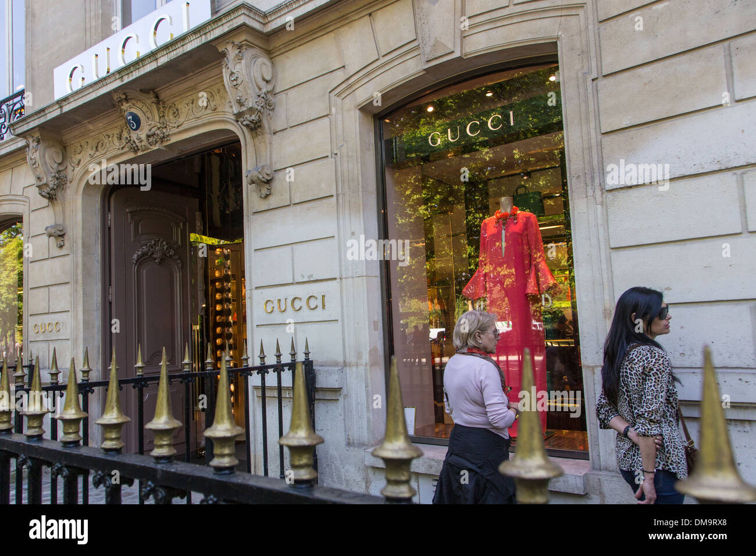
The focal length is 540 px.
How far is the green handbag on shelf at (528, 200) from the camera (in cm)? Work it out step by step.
Edges: (512, 196), (544, 210)
Real size ≈ 33.9 cm
Apparent size = √((544 - 512)² + (210 - 196)²) = 35 px
Depth = focal length · real size / apparent size = 540 · 33.9 / 35 = 523.0 cm
